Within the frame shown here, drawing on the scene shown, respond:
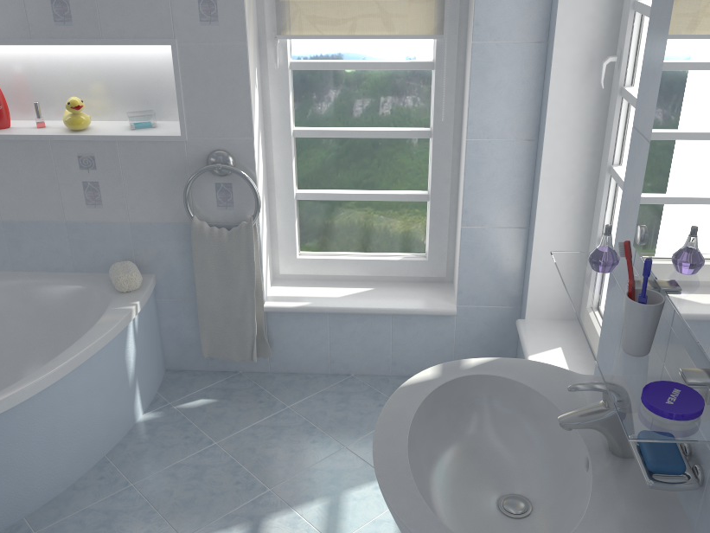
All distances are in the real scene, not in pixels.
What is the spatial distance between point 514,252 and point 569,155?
442 mm

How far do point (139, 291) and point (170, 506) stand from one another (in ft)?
2.74

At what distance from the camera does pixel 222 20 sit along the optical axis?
8.55 feet

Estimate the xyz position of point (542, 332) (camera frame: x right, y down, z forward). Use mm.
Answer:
(690, 244, 2819)

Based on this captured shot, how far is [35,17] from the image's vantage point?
2638 mm

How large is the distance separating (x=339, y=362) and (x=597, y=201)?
3.96 ft

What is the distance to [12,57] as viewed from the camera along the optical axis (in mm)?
2893

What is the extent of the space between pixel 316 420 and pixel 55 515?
37.8 inches

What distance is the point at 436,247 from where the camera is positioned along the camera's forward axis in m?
3.12

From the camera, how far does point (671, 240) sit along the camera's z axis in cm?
135

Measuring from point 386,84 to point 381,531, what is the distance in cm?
158

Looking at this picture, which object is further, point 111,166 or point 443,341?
point 443,341

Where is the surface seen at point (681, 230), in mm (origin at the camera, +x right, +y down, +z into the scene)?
(554, -61, 1308)

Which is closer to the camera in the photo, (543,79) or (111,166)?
(543,79)

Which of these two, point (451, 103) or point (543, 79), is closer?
point (543, 79)

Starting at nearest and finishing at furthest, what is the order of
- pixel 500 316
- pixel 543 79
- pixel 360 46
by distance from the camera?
pixel 543 79 → pixel 360 46 → pixel 500 316

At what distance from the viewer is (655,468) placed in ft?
3.92

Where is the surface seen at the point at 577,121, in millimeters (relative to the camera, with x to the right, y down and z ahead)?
(743, -484, 2582)

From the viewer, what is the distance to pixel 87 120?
9.33 feet

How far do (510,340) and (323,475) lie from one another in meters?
0.96

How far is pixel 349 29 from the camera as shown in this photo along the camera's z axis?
9.06ft

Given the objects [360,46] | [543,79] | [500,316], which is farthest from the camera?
[500,316]

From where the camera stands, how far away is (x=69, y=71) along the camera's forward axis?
2.90 meters
